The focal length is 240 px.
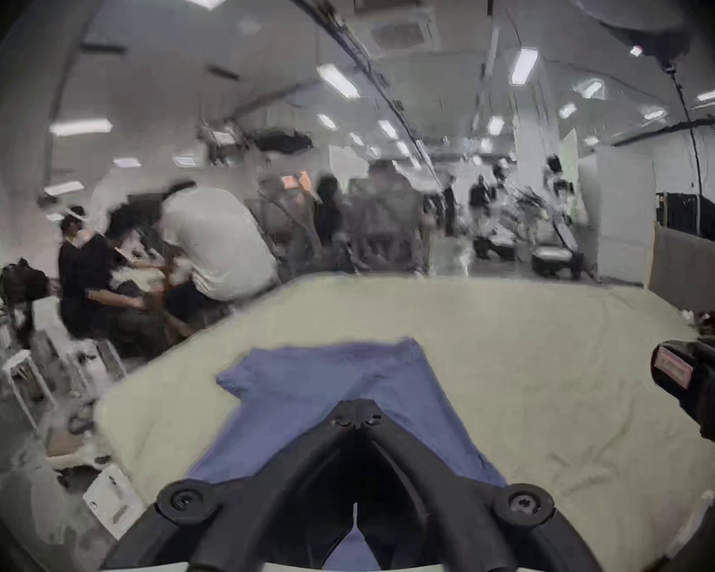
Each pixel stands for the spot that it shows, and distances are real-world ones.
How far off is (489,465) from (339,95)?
789.1 cm

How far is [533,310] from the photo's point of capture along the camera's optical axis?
678 mm

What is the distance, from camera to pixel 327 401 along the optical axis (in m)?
0.396

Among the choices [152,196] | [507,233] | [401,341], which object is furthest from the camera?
[152,196]

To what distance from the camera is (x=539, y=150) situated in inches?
161.42

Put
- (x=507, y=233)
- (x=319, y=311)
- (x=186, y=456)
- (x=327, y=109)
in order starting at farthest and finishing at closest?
(x=327, y=109) > (x=507, y=233) > (x=319, y=311) > (x=186, y=456)

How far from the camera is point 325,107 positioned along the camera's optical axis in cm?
616.6

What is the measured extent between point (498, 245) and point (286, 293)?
3373 mm

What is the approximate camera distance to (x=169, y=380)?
468 millimetres

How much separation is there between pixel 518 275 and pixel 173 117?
8.606 meters

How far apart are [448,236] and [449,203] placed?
2.948 ft

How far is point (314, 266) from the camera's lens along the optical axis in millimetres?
1668

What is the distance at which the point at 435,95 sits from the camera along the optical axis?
221.65 inches

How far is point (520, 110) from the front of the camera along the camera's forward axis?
3.964 meters

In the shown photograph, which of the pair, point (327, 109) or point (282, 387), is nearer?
point (282, 387)

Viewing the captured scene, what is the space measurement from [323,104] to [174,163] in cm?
465.1

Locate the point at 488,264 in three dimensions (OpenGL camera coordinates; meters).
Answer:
(1.938, 0.330, -3.289)

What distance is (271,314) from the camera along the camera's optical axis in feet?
2.818

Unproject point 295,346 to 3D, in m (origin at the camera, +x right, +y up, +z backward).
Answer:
(-0.161, -0.156, -0.608)

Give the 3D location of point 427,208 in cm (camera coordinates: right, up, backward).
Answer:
(63.5, 71.4, -210.9)

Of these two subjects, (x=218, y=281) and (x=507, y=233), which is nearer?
(x=218, y=281)

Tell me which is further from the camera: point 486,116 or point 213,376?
point 486,116

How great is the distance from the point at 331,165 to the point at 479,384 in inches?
287.59
